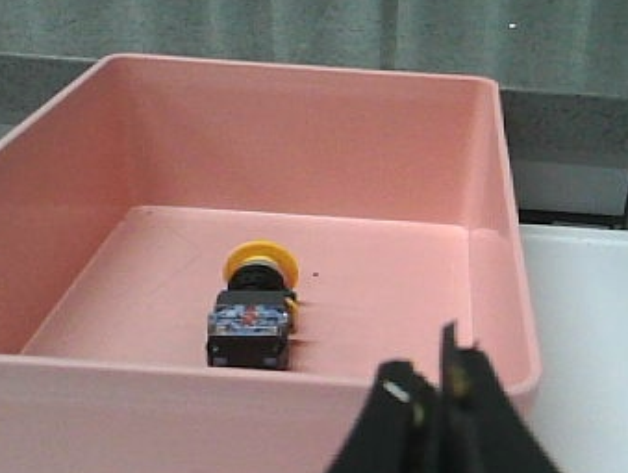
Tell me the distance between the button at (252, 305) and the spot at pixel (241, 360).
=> 28 millimeters.
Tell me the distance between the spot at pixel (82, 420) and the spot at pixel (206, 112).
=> 304 millimeters.
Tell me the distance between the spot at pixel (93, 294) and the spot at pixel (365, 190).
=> 175 millimeters.
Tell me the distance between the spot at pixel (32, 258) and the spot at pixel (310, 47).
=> 256 millimeters.
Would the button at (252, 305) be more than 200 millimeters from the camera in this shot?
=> Yes.
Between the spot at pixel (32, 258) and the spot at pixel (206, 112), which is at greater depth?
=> The spot at pixel (206, 112).
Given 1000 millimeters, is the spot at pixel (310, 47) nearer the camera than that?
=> Yes.
